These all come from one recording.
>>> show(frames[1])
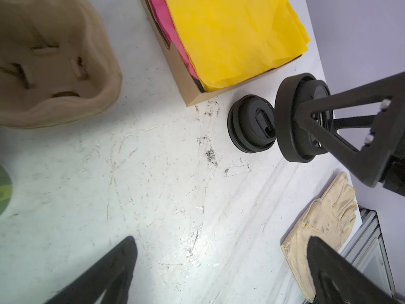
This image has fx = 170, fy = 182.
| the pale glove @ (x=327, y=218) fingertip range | 36.9 cm |
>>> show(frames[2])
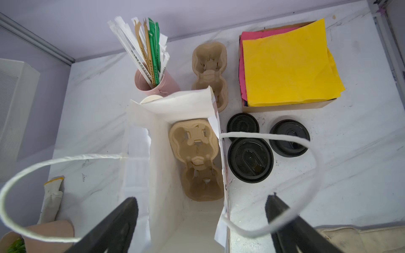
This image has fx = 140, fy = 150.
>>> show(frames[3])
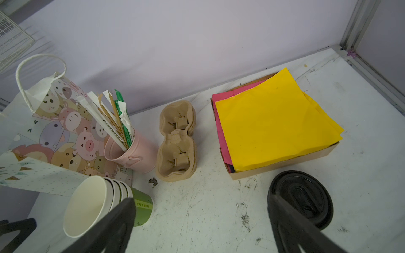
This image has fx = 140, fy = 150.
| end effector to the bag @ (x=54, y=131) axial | 17.5 cm |
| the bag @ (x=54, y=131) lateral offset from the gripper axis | 27.2 cm left |
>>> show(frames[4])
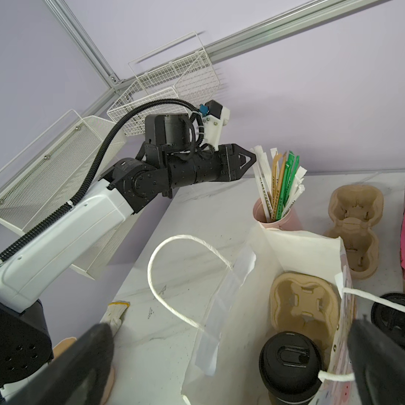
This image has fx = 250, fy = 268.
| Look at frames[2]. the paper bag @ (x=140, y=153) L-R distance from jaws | 8.5 cm left |
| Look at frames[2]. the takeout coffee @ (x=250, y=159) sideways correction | 10.1 cm right |
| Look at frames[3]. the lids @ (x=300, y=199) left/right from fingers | 16.8 cm right |
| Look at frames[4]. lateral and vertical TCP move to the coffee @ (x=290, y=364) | 8.6 cm right, 25.6 cm down |
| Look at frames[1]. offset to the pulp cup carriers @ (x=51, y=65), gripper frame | 16.5 cm left, 8.2 cm up, 12.3 cm forward |
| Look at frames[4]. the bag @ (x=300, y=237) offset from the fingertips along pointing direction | 19.9 cm |
